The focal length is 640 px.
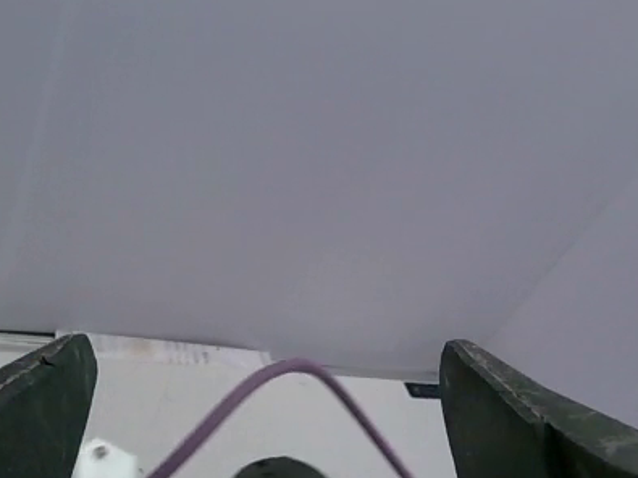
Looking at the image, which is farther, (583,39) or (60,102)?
(583,39)

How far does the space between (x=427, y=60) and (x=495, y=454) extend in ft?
2.235

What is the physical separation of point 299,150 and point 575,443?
70.0cm

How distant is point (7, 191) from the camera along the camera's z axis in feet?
2.223

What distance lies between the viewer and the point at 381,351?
3.543 feet

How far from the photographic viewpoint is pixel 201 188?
2.483ft

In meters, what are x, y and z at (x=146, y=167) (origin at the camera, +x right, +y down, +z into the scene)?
(-0.196, -0.081, 0.714)

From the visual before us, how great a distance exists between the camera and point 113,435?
28.87 inches

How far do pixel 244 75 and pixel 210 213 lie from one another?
0.610 feet

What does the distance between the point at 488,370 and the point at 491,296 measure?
99.7 cm

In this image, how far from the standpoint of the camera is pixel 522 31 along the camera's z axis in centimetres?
75.4

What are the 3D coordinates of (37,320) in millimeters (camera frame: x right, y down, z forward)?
(-368, 107, 806)

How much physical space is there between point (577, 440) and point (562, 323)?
1.022 m

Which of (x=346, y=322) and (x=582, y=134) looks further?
(x=346, y=322)

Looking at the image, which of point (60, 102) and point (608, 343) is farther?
point (608, 343)

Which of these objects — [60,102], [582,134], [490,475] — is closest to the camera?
[490,475]

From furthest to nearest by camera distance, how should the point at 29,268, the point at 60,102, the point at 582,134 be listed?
the point at 582,134 > the point at 29,268 > the point at 60,102

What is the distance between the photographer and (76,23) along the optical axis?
59.1cm

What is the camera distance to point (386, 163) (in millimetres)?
822

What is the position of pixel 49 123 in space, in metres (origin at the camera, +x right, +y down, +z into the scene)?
(-0.277, -0.118, 0.644)

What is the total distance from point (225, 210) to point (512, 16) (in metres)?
0.400

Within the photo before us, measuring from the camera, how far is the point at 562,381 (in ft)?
3.324

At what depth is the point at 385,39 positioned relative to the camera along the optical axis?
70.6 cm
